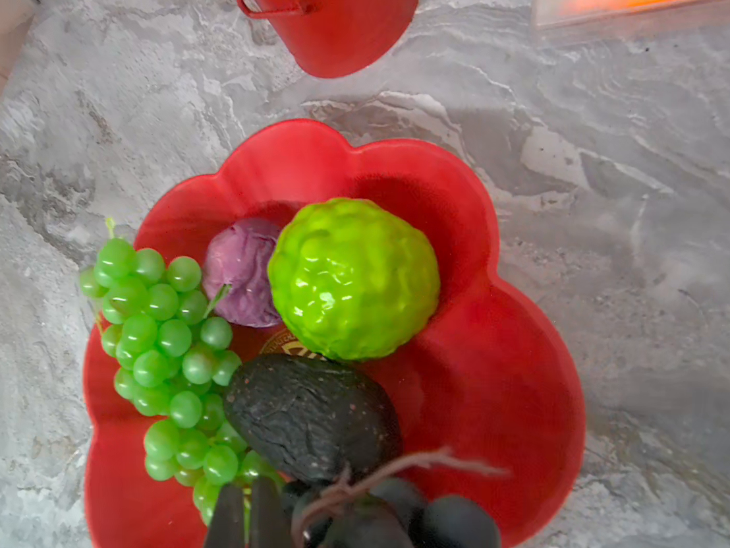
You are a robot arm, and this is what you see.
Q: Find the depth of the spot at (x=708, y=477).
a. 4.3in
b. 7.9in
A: b
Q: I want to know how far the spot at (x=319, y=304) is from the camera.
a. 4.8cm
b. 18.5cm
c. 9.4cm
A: b
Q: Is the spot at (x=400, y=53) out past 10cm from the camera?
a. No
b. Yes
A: b
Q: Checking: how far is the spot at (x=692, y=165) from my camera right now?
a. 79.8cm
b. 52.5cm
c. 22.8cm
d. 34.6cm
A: c
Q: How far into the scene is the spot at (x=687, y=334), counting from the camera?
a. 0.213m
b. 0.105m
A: a
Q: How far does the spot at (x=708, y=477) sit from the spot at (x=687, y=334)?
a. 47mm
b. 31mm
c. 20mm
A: a
